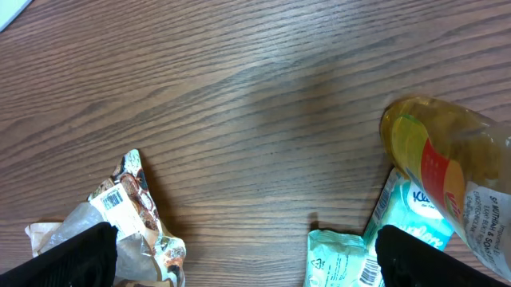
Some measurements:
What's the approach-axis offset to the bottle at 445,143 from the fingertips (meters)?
about 0.042 meters
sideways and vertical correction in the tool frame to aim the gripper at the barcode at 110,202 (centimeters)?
13.1 centimeters to the left, then 7.6 centimeters down
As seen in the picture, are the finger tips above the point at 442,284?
yes
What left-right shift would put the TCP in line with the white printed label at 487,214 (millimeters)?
82 millimeters to the right
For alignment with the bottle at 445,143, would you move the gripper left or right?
right
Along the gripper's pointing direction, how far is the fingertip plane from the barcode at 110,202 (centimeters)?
about 11.8 centimeters
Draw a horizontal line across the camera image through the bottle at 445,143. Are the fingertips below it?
yes
